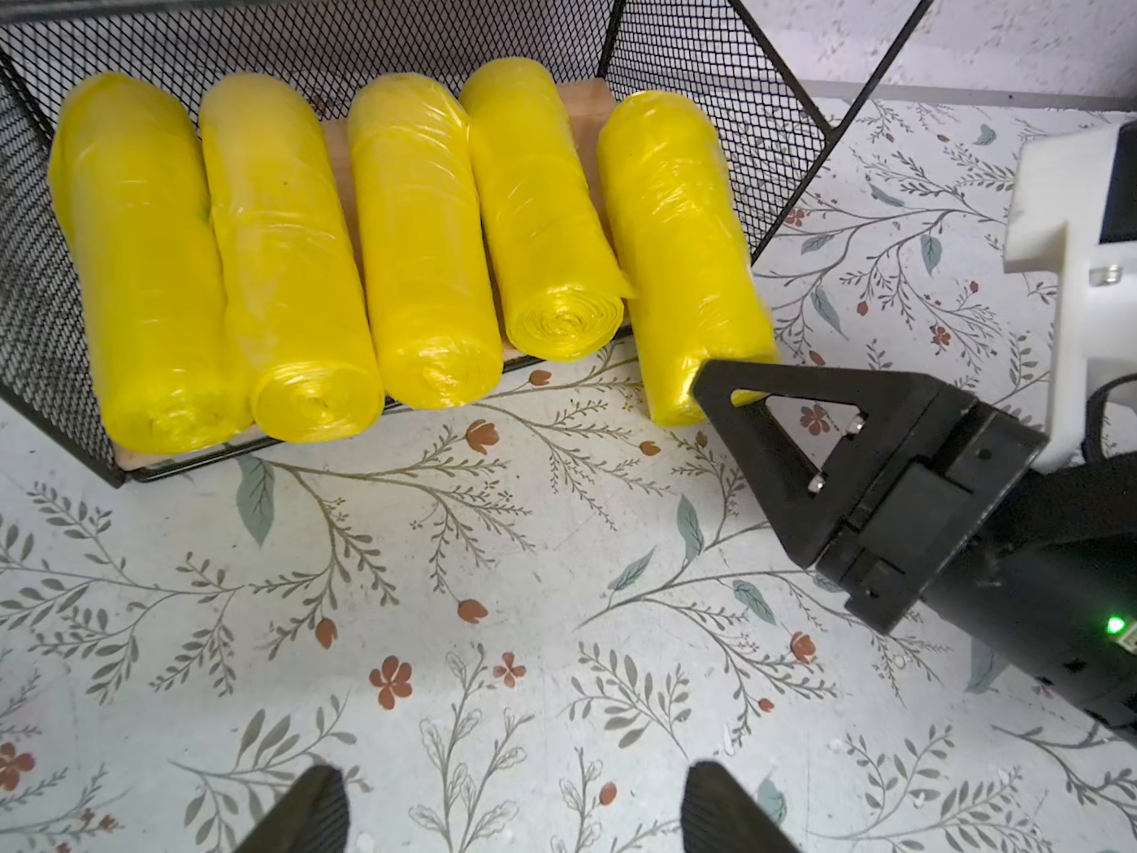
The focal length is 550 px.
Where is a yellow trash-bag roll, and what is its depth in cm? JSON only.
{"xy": [292, 279], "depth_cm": 18.5}
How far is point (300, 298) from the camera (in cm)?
18.3
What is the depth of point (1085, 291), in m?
0.14
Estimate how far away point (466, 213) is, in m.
0.22
